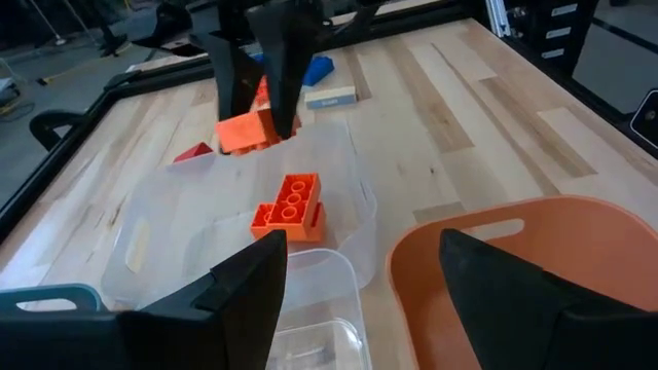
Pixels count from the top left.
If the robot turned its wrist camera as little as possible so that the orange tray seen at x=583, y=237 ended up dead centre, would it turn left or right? right
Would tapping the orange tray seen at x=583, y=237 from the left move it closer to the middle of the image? no
